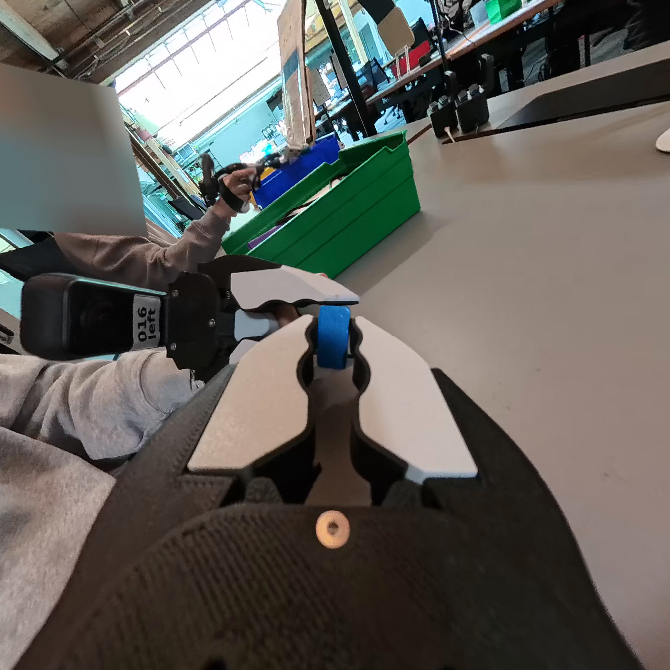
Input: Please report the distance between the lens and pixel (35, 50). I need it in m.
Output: 3.532
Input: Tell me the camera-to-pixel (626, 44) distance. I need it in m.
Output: 1.158
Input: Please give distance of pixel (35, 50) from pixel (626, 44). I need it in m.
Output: 5.995
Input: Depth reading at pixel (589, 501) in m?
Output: 0.124
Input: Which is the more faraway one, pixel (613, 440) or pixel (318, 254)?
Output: pixel (318, 254)
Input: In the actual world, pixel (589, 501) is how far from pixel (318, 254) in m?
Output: 0.338
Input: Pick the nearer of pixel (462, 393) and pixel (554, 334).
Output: pixel (462, 393)
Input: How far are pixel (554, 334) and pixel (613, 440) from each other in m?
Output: 0.072
